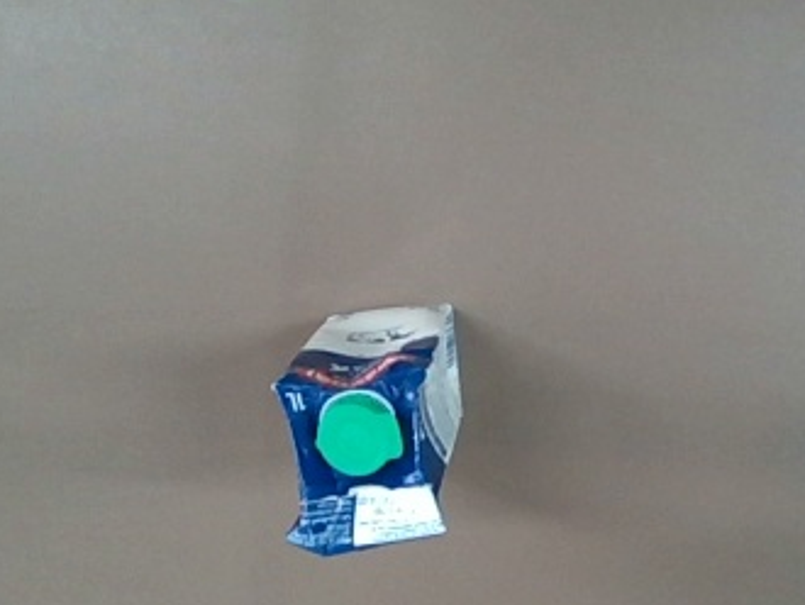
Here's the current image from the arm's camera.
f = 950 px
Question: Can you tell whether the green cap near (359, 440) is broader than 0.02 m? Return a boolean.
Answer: True

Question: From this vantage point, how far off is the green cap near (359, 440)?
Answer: Roughly 0.377 m from the viewpoint.

